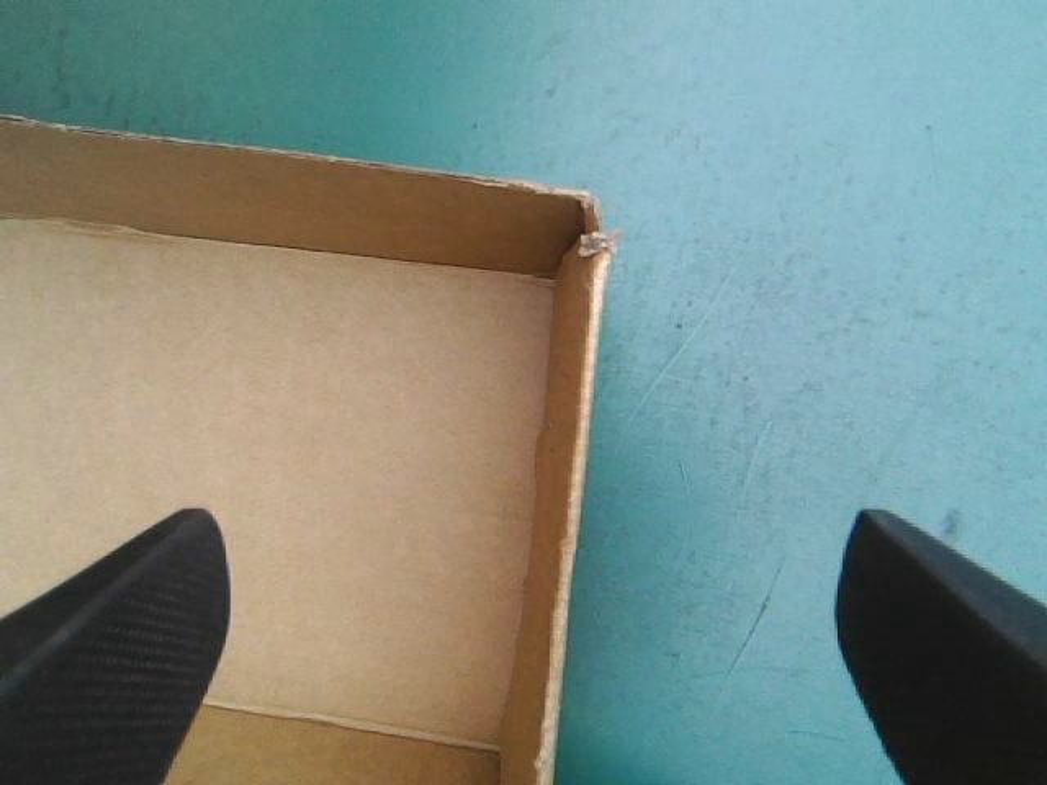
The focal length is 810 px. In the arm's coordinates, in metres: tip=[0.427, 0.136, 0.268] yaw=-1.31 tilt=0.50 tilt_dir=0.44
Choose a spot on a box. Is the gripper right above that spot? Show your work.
Box: pixel (332, 352)
Spot straight below the gripper: (567, 500)
Gap right in the image ≈ -0.092 m
Gap up in the image ≈ 0.055 m
Image right, in the arm's axes = (cos(yaw), sin(yaw)) = (cos(-1.31), sin(-1.31)) = (0.258, -0.966)
Image up, in the arm's axes = (-sin(yaw), cos(yaw)) = (0.966, 0.258)
Move = gap right * image right + gap up * image up = -0.092 * (0.258, -0.966) + 0.055 * (0.966, 0.258) = (0.029, 0.103) m
Target = tip + move = (0.427, 0.136) + (0.029, 0.103) = (0.456, 0.239) m
Length of the move = sqrt(0.029^2 + 0.103^2) = 0.107 m
Lined up (within 0.02 m)? 0.107 >= 0.02, so no
